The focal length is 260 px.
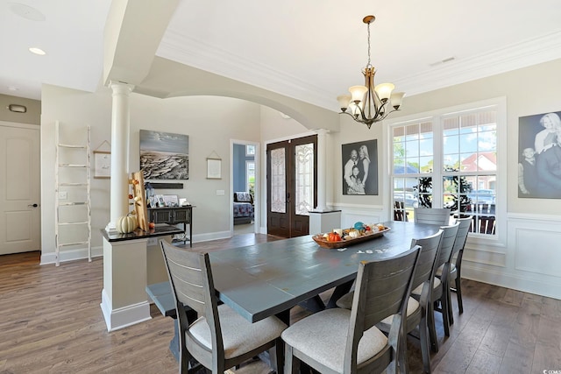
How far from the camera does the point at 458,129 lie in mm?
3641

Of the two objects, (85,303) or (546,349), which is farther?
(85,303)

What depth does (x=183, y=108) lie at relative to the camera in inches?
219

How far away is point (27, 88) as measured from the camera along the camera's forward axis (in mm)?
4289

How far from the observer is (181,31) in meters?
2.65

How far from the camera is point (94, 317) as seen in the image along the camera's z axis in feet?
8.09

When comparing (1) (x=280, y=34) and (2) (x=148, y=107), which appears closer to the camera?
(1) (x=280, y=34)

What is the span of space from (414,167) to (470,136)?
2.69 ft

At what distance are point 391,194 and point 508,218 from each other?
4.87 feet

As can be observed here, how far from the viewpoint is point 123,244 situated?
91.4 inches

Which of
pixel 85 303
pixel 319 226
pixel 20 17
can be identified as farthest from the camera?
pixel 319 226

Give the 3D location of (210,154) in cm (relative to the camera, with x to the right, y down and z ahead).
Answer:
(-159, -74, 593)

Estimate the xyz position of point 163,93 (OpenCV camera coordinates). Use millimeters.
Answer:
(-1266, -1015, 2812)

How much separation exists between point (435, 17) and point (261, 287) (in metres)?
2.89

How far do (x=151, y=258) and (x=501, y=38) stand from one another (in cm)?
454

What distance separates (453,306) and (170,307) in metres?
2.80

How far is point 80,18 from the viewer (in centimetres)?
238

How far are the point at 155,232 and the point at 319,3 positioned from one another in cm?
259

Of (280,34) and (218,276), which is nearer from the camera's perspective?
(218,276)

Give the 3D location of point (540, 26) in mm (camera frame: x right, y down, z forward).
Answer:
(2667, -1646, 2668)

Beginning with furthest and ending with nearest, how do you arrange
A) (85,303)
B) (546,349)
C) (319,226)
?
(319,226), (85,303), (546,349)

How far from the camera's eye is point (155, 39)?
207 cm

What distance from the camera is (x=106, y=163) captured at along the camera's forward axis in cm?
464
